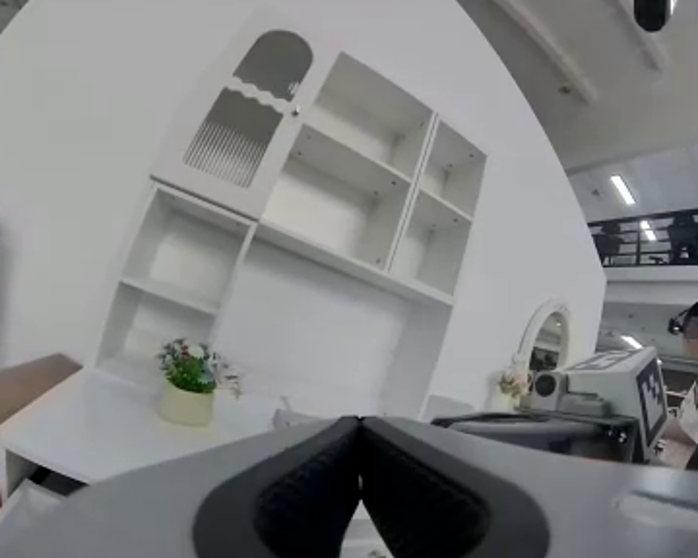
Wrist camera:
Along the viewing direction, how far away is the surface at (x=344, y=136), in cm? Approx. 111.6 centimeters.
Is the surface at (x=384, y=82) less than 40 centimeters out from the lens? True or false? False.
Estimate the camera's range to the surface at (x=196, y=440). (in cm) Approx. 54.0 centimeters.
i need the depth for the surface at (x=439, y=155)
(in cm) Approx. 120.9 centimeters.
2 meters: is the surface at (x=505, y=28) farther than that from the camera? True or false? True.
